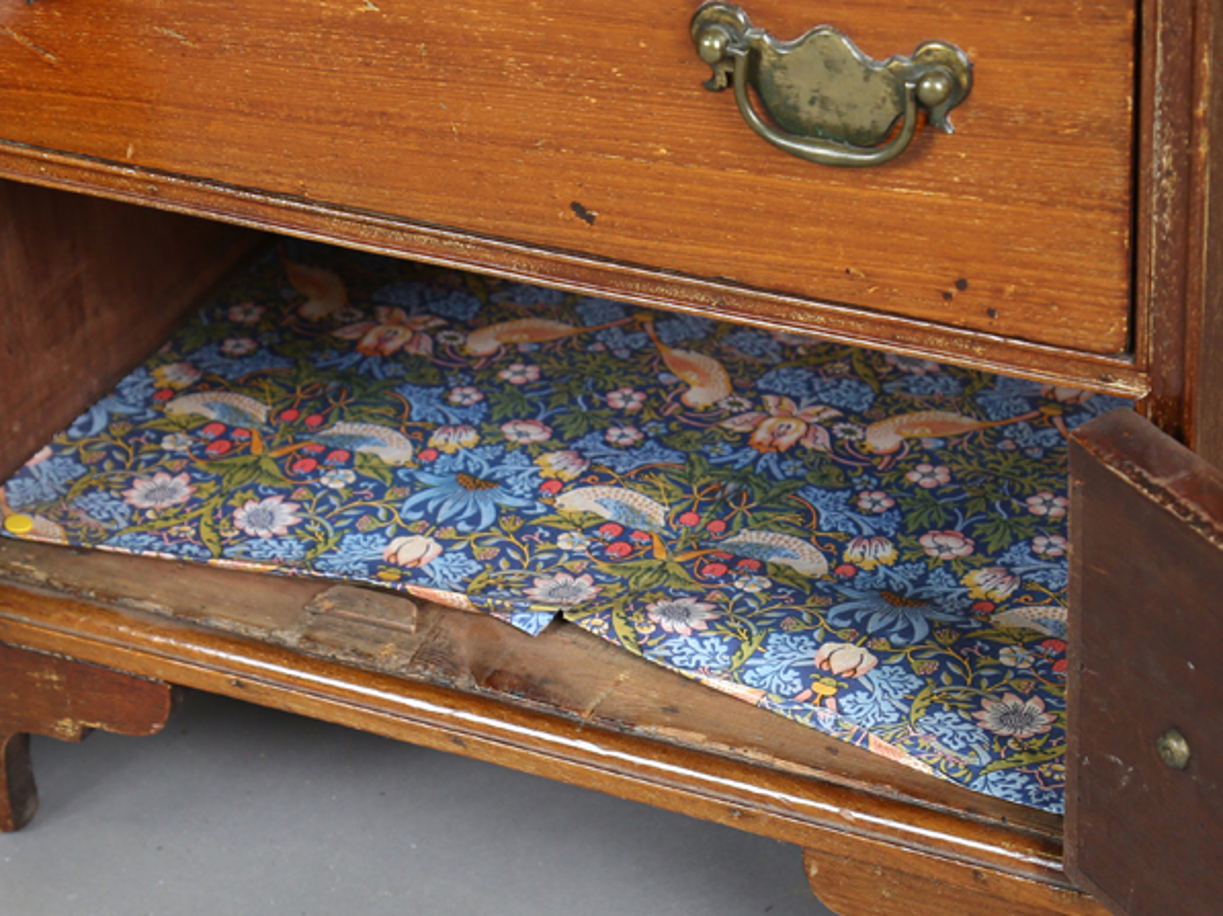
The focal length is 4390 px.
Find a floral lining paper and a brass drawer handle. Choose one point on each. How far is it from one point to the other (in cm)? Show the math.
Floral lining paper: pixel (611, 492), depth ≈ 173.9 cm
Brass drawer handle: pixel (830, 89), depth ≈ 142.1 cm
Offset across the image ≈ 13.9 cm
Depth offset = 173.9 - 142.1 = 31.8 cm
Straight-line distance = sqrt(offset across the image^2 + depth offset^2) = sqrt(13.9^2 + 31.8^2) = 34.7 cm
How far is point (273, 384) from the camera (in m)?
1.831
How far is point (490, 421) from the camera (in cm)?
179.7
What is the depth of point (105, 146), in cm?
158.6
